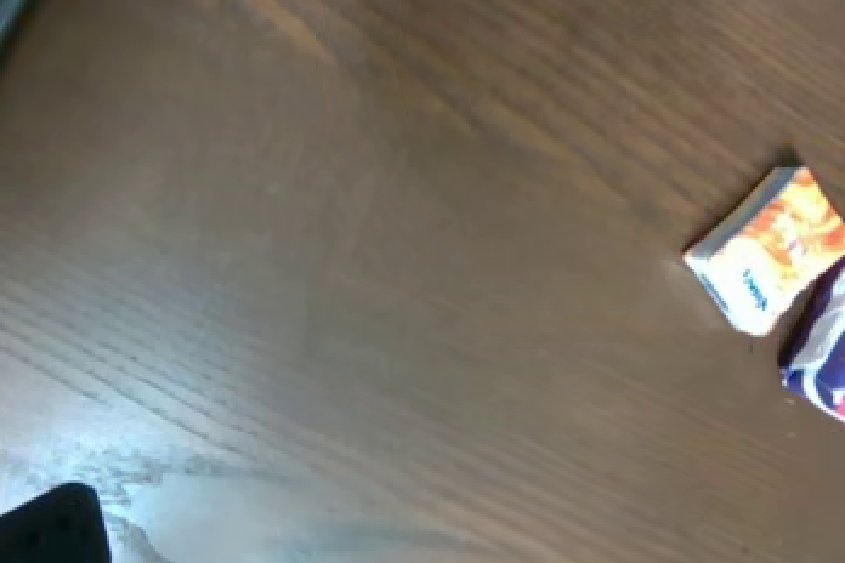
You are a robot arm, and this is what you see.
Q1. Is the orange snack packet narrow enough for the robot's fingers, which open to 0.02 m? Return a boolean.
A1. False

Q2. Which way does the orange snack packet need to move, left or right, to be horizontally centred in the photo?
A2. Left

